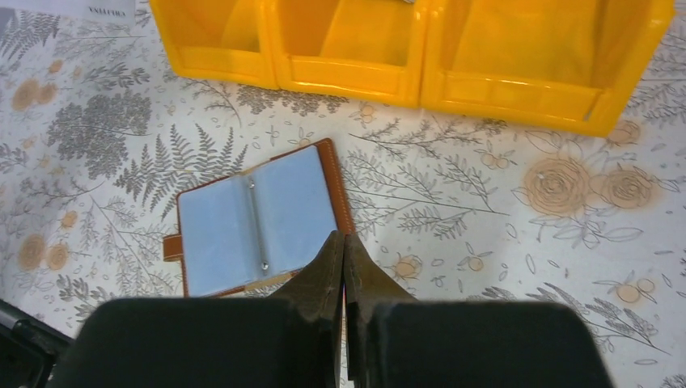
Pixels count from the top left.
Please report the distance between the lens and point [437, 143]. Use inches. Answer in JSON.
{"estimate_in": 10.7}
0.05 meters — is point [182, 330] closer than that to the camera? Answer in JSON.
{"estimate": true}
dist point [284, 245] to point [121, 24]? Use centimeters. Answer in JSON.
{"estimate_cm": 37.1}
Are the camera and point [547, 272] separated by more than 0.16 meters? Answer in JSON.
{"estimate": true}
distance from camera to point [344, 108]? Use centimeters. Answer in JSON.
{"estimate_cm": 30.4}
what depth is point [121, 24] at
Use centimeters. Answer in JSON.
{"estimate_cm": 42.7}
